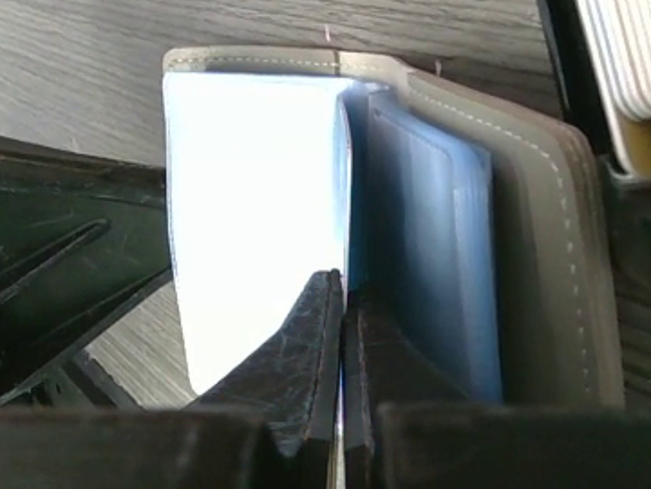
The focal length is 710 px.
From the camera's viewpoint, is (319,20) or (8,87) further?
(8,87)

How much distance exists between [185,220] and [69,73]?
132mm

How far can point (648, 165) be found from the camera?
6.3cm

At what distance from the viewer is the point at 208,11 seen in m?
0.201

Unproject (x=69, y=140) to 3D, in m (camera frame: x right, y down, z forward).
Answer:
(-0.108, -0.044, 0.303)

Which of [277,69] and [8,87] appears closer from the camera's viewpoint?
[277,69]

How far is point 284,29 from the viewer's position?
0.582ft

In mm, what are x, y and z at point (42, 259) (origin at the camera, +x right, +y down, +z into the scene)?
(-74, 4, 188)

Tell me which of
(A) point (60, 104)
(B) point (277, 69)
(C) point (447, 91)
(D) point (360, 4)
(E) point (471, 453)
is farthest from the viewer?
(A) point (60, 104)

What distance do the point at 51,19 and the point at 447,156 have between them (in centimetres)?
23.4

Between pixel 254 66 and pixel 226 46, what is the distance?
14 mm

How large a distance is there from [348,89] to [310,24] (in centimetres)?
2.8

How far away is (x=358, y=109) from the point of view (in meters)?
0.148

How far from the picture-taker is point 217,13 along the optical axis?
7.79 inches

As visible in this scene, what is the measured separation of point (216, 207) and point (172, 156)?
18 millimetres

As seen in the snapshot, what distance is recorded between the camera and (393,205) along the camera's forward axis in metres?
0.132

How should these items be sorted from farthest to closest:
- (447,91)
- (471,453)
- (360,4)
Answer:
(360,4) → (447,91) → (471,453)

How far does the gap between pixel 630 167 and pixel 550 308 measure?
1.79 inches

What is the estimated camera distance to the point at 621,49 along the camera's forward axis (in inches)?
2.31

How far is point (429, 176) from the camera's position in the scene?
0.379 ft

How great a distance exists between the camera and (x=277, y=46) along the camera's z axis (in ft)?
0.594

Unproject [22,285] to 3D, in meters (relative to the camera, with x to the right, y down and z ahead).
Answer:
(-0.076, 0.010, 0.183)
